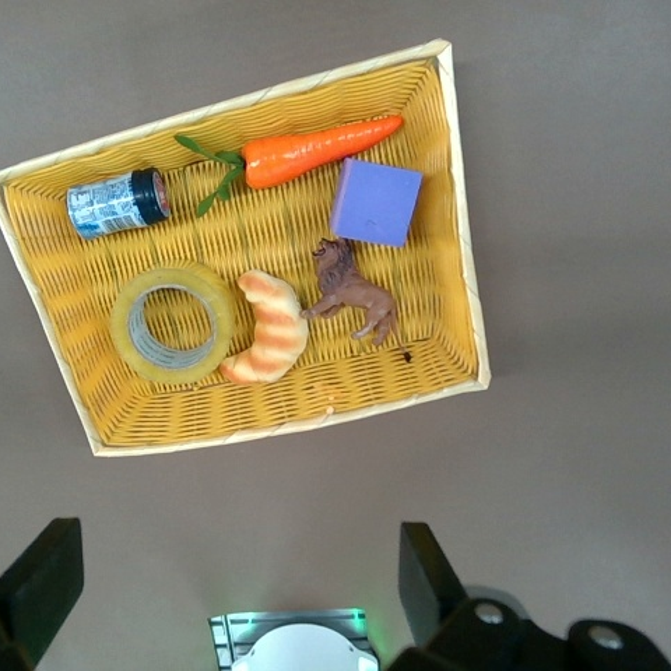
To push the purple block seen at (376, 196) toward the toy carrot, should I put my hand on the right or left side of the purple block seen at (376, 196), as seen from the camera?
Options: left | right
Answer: right
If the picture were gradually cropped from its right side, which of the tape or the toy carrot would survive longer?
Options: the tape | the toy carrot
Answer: the tape
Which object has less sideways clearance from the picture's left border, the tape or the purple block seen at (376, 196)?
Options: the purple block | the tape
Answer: the tape
